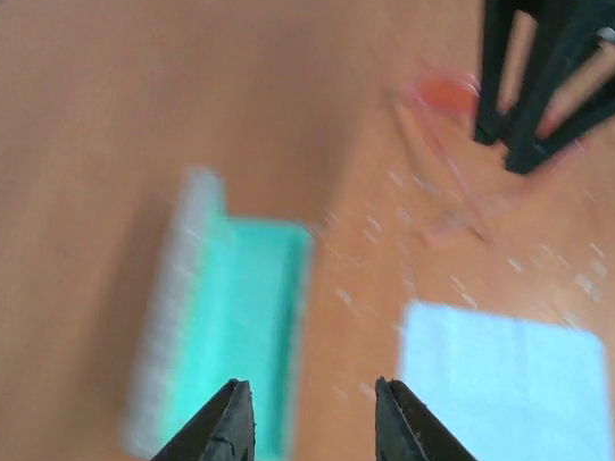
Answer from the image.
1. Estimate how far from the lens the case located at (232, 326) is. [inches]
It's 12.0 inches away.
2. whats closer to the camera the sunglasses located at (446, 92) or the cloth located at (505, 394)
That's the cloth.
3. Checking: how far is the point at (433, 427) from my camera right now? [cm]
The point at (433, 427) sits about 6.9 centimeters away.
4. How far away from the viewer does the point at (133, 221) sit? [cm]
About 34.0 centimeters.
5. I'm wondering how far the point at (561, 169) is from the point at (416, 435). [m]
My estimate is 0.371 meters.
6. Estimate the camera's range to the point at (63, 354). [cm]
The depth is 29.5 centimeters.
